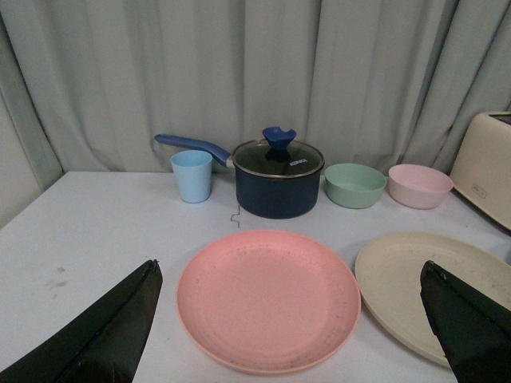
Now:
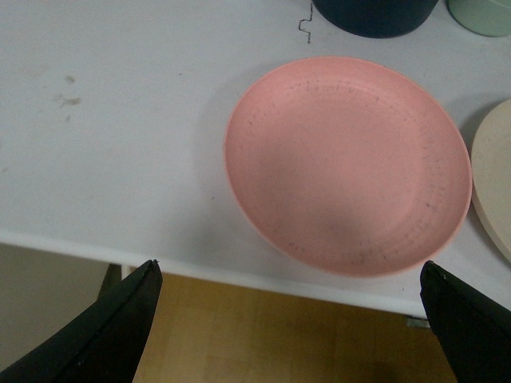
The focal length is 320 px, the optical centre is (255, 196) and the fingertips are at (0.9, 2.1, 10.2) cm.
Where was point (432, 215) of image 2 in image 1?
[341, 323]
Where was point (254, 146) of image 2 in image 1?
[200, 295]
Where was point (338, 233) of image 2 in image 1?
[271, 348]
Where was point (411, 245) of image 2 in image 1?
[329, 347]
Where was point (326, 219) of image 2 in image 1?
[260, 339]
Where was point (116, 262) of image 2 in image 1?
out of view
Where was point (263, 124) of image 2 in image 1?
[207, 280]
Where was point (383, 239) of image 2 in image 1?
[308, 348]
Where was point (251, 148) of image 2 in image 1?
[199, 297]
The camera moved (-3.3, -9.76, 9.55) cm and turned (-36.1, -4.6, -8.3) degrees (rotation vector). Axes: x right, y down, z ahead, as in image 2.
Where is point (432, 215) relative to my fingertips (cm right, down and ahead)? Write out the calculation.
Same point in image 1: (341, 323)
Lens distortion: small
Corrected for the turn = (341, 323) rotated by (36.1, 4.6, 8.3) degrees = (360, 127)
Disparity in y = 127 - 215 = -88 px
Pixels from centre = 127 - 196 = -69 px
Depth = (focal length * move down - pixels from centre * move ahead) / disparity = (320 * (-9.76) - (-69) * 9.55) / (-88) = (-3123.2 - (-658.95)) / (-88) = -2464.25 / (-88) = 28.0 cm
Right of the camera = (x - centre x) * depth / focal length = (432 - 255) * 28.0 / 320 = 15.5 cm
Down from the camera = (y - centre y) * depth / focal length = (215 - 196) * 28.0 / 320 = 1.7 cm
From the fingertips = (right, down, depth) - fingertips = (15.5, 1.7, 28.0) - (0.9, 2.1, 10.2) = (14.6, -0.4, 17.8) cm
Is that point where the fingertips would close? no
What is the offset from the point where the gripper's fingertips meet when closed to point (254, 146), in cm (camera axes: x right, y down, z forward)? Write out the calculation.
Same point in image 1: (200, 295)
Lens distortion: small
Corrected for the turn = (200, 295) rotated by (36.1, 4.6, 8.3) degrees = (228, 80)
Disparity in y = 80 - 146 = -66 px
Pixels from centre = 80 - 196 = -116 px
Depth = (focal length * move down - pixels from centre * move ahead) / disparity = (320 * (-9.76) - (-116) * 9.55) / (-66) = (-3123.2 - (-1107.8)) / (-66) = -2015.4 / (-66) = 30.5 cm
Right of the camera = (x - centre x) * depth / focal length = (254 - 255) * 30.5 / 320 = -0.1 cm
Down from the camera = (y - centre y) * depth / focal length = (146 - 196) * 30.5 / 320 = -4.8 cm
From the fingertips = (right, down, depth) - fingertips = (-0.1, -4.8, 30.5) - (0.9, 2.1, 10.2) = (-1.0, -6.9, 20.3) cm
Is that point where the fingertips would close? no
